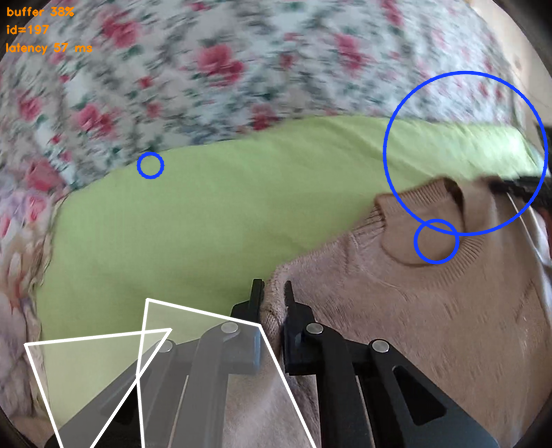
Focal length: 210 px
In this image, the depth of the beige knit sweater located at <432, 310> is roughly 13 centimetres.
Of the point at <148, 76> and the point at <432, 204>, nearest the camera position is the point at <148, 76>.
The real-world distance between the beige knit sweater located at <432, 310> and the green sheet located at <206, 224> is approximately 21 centimetres.
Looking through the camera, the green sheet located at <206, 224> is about 17 centimetres away.
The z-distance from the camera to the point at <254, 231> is 17 centimetres.
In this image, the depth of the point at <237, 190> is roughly 19 centimetres.
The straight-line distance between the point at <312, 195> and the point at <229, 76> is 14 centimetres.
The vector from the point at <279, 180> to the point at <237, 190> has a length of 4 centimetres.
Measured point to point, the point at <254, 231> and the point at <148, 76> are 18 centimetres apart.
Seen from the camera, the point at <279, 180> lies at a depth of 19 centimetres.
